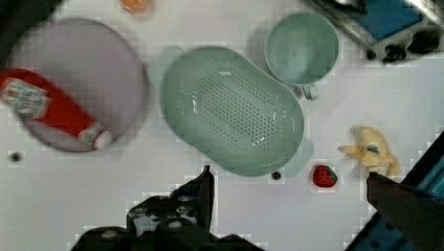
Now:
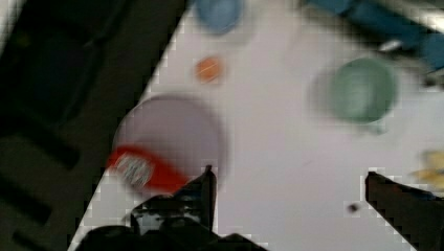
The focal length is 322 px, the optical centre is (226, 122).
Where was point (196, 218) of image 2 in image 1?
on the gripper
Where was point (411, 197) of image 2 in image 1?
on the gripper
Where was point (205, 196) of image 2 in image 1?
on the gripper
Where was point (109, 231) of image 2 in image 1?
on the gripper
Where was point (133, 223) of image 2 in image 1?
on the gripper
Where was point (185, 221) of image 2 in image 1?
on the gripper
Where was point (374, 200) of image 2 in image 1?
on the gripper
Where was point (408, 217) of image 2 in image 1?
on the gripper
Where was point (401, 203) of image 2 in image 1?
on the gripper
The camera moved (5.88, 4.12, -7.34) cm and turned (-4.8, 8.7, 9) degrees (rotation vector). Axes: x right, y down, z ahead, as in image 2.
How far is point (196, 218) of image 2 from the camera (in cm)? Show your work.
In image 1: it moves with the camera, so can't triangulate
Estimated depth ≈ 11.0 cm
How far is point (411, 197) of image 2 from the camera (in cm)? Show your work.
In image 1: it moves with the camera, so can't triangulate
Estimated depth ≈ 13.5 cm
